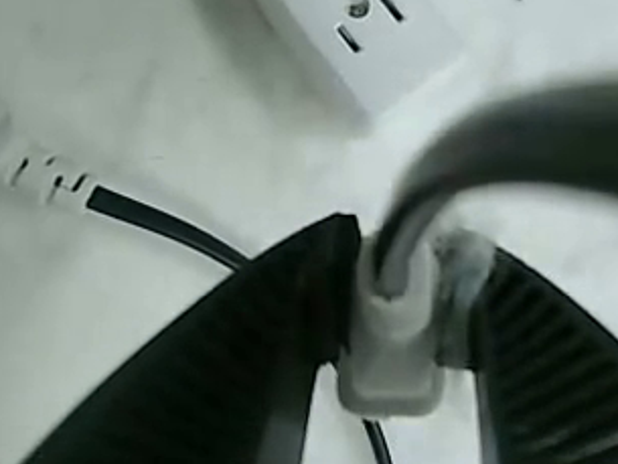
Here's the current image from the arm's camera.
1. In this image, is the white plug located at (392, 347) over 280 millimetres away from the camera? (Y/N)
N.
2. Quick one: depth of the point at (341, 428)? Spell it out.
Two hundred nine millimetres.
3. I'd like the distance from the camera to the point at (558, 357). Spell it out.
One hundred seven millimetres.
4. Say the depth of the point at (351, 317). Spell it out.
One hundred twenty-five millimetres.
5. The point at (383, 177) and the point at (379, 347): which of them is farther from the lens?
The point at (383, 177).
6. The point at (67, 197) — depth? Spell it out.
One hundred ninety-three millimetres.
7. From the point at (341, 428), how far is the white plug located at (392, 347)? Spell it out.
Ninety millimetres.
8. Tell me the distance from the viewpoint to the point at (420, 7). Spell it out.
One hundred ninety-five millimetres.
